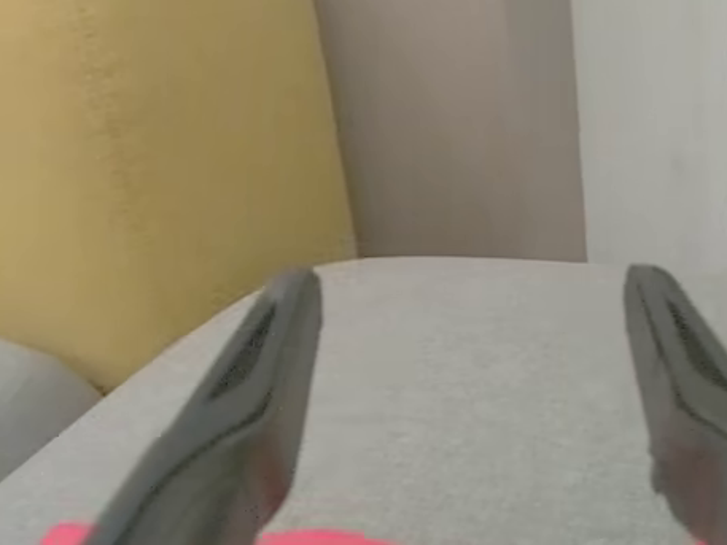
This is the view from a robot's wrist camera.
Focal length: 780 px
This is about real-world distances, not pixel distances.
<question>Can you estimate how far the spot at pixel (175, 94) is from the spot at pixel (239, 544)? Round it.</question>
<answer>~56 cm</answer>
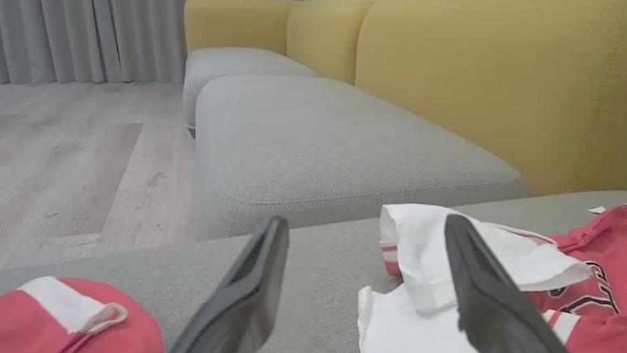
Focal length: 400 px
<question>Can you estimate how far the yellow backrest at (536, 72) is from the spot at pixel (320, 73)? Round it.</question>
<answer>~133 cm</answer>
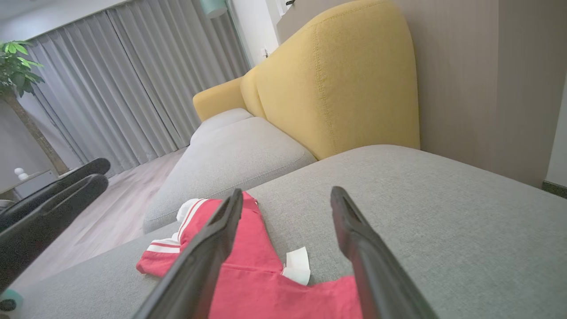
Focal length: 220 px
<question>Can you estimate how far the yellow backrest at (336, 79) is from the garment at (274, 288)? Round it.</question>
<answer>~50 cm</answer>
